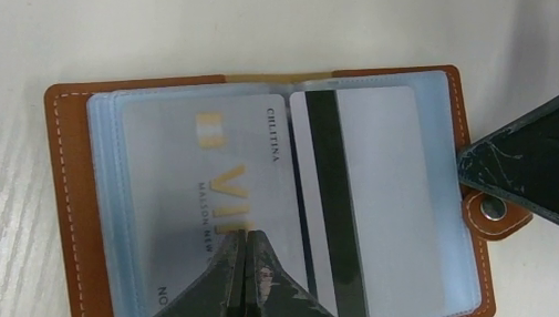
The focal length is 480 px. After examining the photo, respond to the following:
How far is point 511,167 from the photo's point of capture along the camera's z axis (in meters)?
0.171

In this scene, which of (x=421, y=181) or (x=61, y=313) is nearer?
(x=61, y=313)

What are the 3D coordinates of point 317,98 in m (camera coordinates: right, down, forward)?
(0.013, -0.021, 0.169)

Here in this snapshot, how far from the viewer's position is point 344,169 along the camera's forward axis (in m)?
0.170

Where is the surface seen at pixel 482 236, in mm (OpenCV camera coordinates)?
(80, 31, 191)

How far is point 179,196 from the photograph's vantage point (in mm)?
149

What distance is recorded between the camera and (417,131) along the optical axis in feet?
0.604

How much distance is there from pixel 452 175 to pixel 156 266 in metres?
0.117

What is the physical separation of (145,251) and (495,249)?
14.4cm

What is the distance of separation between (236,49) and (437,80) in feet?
0.261

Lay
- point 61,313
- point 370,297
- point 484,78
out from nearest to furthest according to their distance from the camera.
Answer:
1. point 61,313
2. point 370,297
3. point 484,78

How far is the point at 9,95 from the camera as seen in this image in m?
0.145

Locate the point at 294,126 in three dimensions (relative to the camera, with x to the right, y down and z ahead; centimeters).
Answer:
(0.5, -1.1, 16.5)

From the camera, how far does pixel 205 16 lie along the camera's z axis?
6.70 inches

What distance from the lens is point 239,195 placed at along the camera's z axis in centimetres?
15.6

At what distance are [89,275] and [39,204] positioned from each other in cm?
2.8

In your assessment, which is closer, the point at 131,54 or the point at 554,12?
the point at 131,54

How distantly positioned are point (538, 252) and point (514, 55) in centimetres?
8.6

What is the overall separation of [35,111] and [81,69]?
20mm

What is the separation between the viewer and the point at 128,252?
0.464 feet

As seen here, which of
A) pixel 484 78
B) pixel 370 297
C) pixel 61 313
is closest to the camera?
pixel 61 313

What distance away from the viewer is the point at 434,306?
17.8cm
